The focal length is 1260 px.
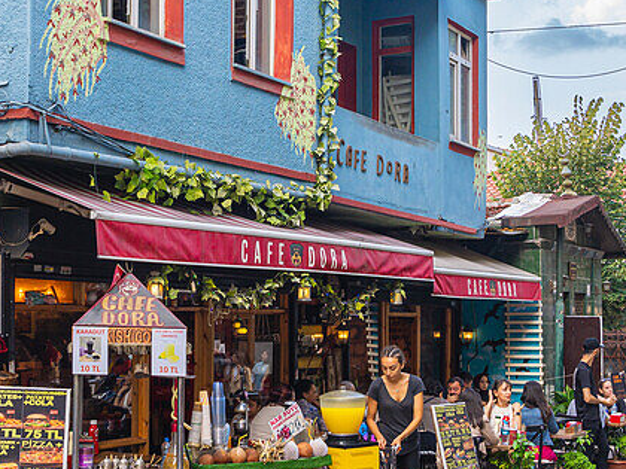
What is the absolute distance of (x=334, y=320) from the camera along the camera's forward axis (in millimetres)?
14475

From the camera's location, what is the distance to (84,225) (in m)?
10.3

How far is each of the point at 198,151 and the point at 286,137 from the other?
1.70m

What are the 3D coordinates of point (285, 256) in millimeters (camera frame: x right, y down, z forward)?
(-232, 179, 10419)

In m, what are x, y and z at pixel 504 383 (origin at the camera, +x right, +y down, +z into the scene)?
(1.97, 1.53, 13.64)

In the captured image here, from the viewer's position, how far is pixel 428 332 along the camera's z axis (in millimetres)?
17908

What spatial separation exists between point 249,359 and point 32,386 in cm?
362

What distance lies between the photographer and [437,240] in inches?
690

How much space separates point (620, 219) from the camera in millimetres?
27991

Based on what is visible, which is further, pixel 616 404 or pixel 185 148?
pixel 616 404

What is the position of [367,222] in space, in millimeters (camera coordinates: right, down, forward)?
(629, -150, 15078)

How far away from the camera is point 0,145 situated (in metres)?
8.88

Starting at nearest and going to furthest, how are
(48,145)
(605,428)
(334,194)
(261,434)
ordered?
(48,145)
(261,434)
(334,194)
(605,428)

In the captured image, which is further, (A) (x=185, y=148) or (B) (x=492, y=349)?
(B) (x=492, y=349)

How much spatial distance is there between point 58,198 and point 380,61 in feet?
27.2

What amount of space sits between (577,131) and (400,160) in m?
14.0

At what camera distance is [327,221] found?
1425 centimetres

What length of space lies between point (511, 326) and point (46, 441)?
11730mm

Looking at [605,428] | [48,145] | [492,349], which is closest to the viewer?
[48,145]

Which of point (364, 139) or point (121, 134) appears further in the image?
point (364, 139)

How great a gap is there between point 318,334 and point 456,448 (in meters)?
3.76

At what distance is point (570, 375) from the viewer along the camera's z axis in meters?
19.6

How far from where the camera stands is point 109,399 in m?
10.9
